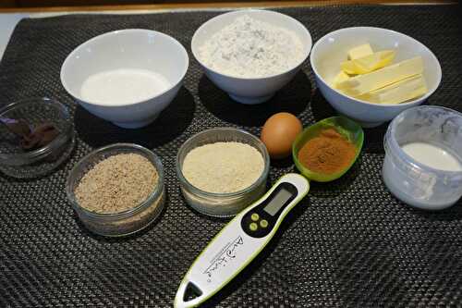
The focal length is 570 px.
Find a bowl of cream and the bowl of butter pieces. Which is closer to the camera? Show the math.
Bowl of cream: pixel (126, 75), depth ≈ 68.2 cm
Bowl of butter pieces: pixel (373, 73), depth ≈ 61.4 cm
Comparison: 61.4 < 68.2
Answer: bowl of butter pieces
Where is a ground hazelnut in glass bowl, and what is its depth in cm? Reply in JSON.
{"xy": [117, 190], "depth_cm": 57.1}
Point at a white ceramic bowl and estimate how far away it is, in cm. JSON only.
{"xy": [378, 43], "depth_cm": 67.3}
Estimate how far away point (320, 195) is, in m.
0.595
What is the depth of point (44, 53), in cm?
74.7
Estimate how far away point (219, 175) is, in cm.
57.7
